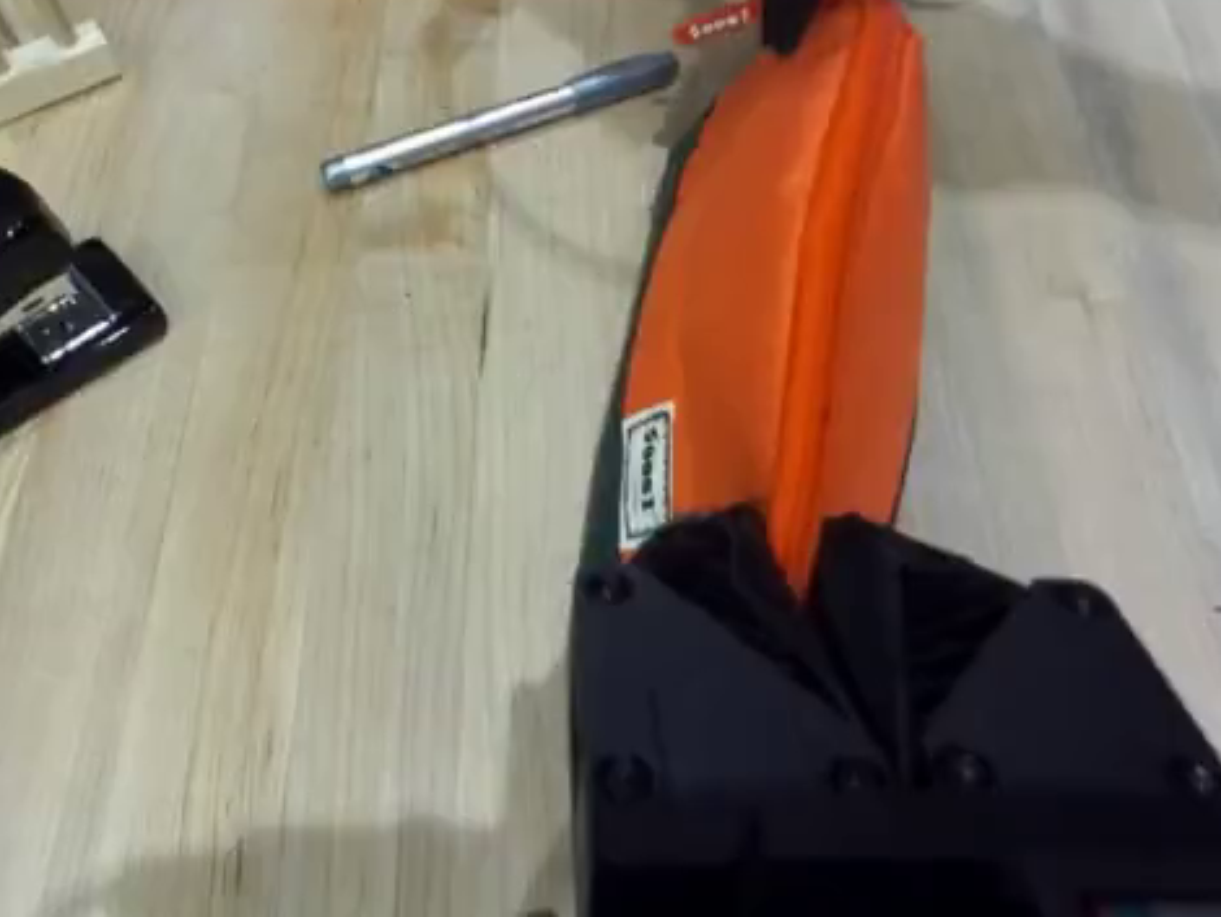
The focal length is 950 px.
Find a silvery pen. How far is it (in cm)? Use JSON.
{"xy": [502, 120], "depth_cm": 34.7}
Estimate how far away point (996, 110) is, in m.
0.37
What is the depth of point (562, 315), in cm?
32.0
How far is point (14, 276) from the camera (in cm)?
26.2
